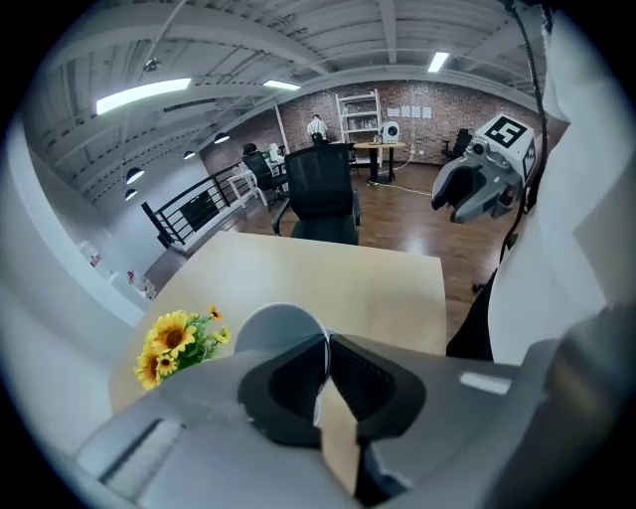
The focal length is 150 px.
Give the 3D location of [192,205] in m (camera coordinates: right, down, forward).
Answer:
(-3.182, -1.293, 2.934)

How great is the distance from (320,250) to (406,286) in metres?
0.270

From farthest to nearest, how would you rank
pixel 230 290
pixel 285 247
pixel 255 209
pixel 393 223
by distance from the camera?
pixel 255 209
pixel 393 223
pixel 285 247
pixel 230 290

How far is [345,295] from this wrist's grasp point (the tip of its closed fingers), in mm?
240

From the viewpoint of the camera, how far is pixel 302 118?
3.072 m

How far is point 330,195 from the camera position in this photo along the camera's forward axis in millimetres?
1040

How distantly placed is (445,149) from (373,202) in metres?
3.000

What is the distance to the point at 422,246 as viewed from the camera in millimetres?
1389

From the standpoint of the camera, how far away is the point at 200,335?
0.643ft

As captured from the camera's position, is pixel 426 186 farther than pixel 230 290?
Yes

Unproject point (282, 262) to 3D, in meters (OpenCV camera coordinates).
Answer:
(-0.120, 0.017, 0.462)

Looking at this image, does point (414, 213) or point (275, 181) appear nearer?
point (414, 213)

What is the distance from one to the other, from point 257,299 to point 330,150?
1.038 meters

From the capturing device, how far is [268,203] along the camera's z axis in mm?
2802

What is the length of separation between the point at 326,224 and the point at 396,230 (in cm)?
99.1

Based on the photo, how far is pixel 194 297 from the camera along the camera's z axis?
41.4cm

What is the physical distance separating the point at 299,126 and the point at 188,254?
402.2cm

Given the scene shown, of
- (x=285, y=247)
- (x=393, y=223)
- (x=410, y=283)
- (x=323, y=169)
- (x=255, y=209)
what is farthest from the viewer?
(x=255, y=209)

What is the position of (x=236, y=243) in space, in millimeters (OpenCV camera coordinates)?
(-373, -63, 606)

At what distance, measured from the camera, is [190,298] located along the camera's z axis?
413mm

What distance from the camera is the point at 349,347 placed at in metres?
0.085

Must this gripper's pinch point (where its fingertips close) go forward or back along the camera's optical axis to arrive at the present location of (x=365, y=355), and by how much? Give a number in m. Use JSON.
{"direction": "back", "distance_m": 0.039}

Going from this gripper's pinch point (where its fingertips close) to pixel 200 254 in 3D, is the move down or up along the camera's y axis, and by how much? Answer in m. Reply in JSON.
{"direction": "up", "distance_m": 0.065}

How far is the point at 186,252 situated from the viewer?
232.3 centimetres

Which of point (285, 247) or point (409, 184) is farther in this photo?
point (409, 184)

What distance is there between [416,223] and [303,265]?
1.800m

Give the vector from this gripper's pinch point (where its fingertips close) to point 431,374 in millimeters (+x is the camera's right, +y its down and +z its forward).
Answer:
(37, -6, -67)
